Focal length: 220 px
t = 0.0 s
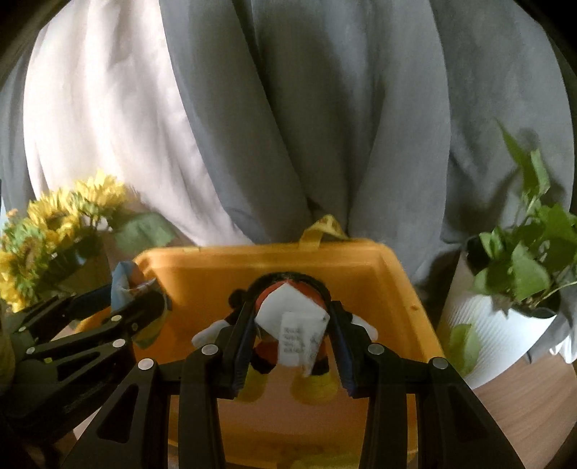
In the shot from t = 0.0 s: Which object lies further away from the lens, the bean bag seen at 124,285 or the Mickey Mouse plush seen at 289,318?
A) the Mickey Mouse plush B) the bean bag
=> B
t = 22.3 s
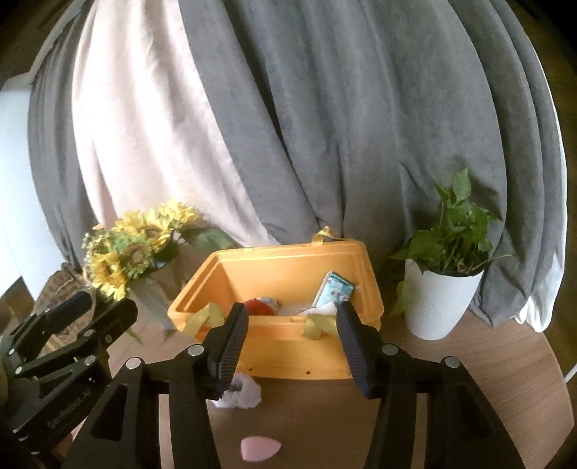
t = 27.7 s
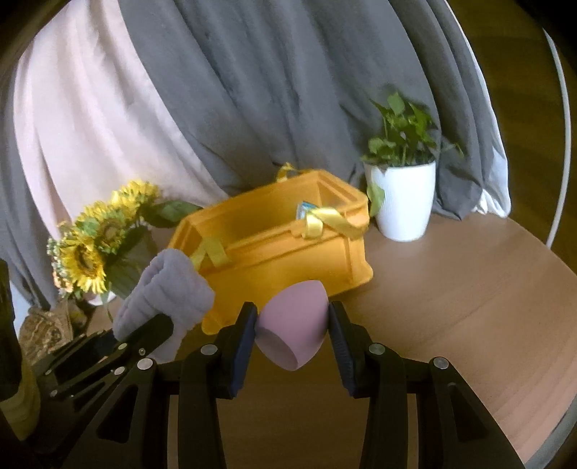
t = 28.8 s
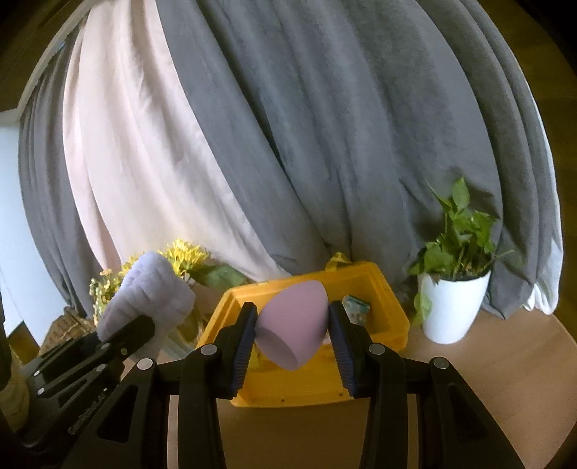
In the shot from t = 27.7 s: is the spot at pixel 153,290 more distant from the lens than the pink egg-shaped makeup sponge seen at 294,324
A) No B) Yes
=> B
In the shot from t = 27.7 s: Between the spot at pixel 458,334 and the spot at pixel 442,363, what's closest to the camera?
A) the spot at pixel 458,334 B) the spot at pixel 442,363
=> B
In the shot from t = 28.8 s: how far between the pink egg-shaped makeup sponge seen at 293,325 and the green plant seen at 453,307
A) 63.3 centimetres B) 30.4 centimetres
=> B
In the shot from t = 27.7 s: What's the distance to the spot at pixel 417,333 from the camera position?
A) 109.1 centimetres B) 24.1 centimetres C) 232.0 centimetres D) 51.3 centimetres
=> B
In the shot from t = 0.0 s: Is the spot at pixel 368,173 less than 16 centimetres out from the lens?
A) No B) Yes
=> A
